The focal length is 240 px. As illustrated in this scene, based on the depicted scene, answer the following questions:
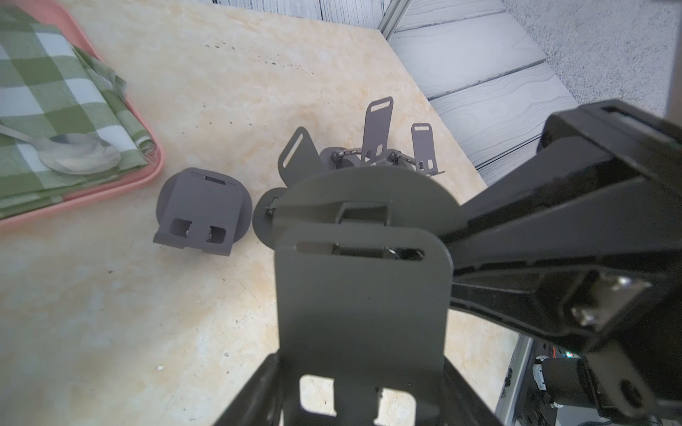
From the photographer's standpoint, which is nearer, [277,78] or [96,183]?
[96,183]

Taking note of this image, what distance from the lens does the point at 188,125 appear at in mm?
269

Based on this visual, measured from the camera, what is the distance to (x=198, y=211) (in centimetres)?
22.2

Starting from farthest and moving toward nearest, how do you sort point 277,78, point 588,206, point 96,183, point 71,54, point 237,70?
point 277,78 > point 237,70 > point 71,54 > point 96,183 > point 588,206

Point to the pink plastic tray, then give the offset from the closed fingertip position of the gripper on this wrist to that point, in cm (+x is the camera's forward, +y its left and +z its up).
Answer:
(110,185), offset (11.2, 20.8, 8.3)

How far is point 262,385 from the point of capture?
73 millimetres

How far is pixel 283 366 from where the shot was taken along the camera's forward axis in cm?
8.0

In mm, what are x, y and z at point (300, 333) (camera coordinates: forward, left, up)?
(77, 16, -33)

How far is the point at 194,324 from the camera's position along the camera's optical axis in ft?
0.66

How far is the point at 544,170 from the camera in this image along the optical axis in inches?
3.19

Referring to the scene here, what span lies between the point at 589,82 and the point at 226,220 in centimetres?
68.1

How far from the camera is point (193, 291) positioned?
211 mm

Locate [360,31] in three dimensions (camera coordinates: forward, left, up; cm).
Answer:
(59.0, -2.9, 45.1)

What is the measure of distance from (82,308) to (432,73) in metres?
0.73

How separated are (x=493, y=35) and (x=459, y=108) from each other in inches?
5.72

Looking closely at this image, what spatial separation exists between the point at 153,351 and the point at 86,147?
0.544 ft

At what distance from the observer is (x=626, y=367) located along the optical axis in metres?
0.08

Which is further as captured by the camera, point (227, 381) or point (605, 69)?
point (605, 69)

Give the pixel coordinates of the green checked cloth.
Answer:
(44,92)

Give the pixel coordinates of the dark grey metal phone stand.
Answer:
(361, 306)
